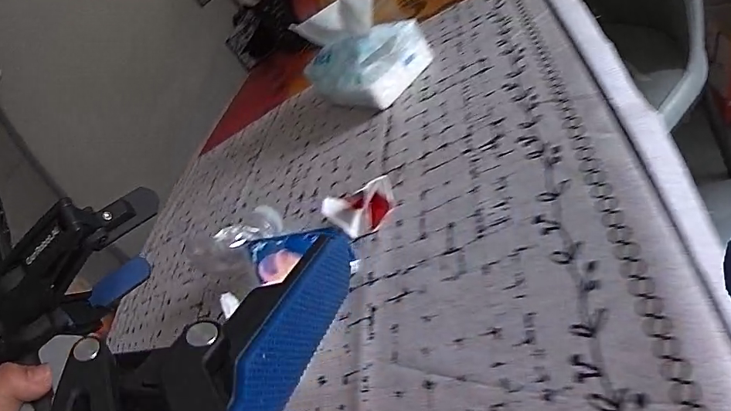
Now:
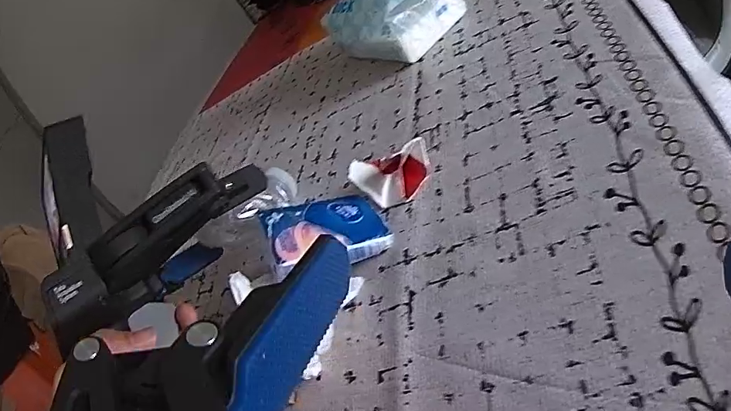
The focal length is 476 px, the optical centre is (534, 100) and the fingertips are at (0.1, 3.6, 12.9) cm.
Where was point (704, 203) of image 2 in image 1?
[616, 225]
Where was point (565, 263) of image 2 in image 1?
[496, 279]
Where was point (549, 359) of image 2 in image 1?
[478, 360]
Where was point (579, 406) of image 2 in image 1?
[501, 400]
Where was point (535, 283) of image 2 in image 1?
[472, 297]
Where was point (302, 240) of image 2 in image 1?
[282, 264]
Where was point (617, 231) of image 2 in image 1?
[541, 252]
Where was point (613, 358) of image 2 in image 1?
[530, 359]
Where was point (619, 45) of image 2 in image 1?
[559, 87]
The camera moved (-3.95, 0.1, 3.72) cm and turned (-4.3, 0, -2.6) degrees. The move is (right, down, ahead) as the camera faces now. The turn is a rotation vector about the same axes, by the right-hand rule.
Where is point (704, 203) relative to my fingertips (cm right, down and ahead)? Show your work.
In image 1: (616, 225)
Lens distortion: too large to triangulate
Depth ~ 21.1 cm
Right of the camera ~ 8.0 cm
Down from the camera ~ 4.9 cm
Offset = (right, down, depth) - fingertips = (8.0, 4.9, 21.1) - (0.1, 3.6, 12.9) = (7.9, 1.3, 8.2) cm
Between the fingers? no
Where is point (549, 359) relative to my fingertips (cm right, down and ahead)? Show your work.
In image 1: (478, 360)
Lens distortion: too large to triangulate
Depth ~ 18.2 cm
Right of the camera ~ 0.6 cm
Down from the camera ~ 11.1 cm
Offset = (right, down, depth) - fingertips = (0.6, 11.1, 18.2) - (0.1, 3.6, 12.9) = (0.5, 7.5, 5.3) cm
Between the fingers? no
